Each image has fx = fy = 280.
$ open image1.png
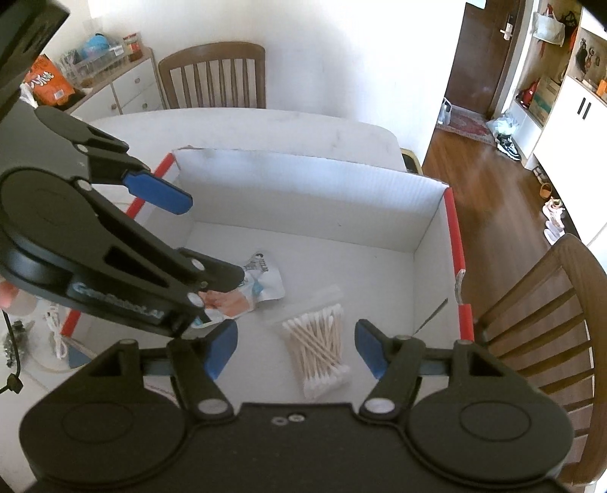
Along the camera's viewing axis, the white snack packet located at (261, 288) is ten inches out.
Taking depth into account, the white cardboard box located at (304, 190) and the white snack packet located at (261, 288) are four inches apart.
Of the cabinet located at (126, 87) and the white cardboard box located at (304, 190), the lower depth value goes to the white cardboard box.
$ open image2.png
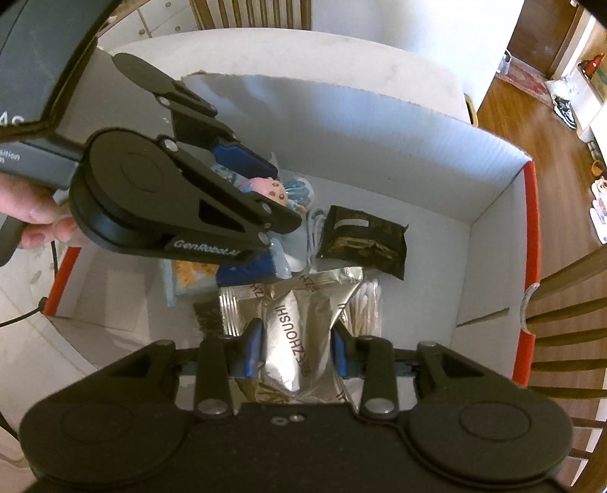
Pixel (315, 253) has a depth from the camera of nine inches.
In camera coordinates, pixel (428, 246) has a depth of nine inches.
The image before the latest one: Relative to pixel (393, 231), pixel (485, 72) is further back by fifty-four inches.
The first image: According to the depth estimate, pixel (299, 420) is two inches from the camera.
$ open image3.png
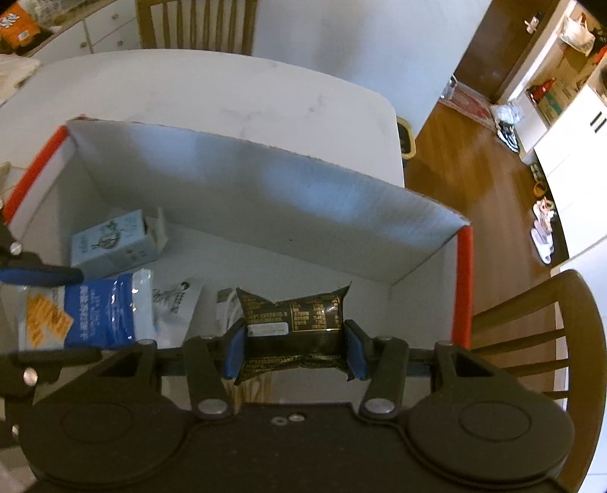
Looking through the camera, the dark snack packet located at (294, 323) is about five inches away.
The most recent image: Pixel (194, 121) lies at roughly eleven inches from the camera.
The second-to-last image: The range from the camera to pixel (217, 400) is two inches.
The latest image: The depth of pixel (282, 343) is five inches.
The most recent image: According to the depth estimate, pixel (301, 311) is five inches from the camera.
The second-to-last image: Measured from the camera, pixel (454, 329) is eight inches away.
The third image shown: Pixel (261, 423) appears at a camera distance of two inches.
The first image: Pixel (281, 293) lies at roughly ten inches from the camera.
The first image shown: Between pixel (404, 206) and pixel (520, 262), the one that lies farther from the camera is pixel (520, 262).
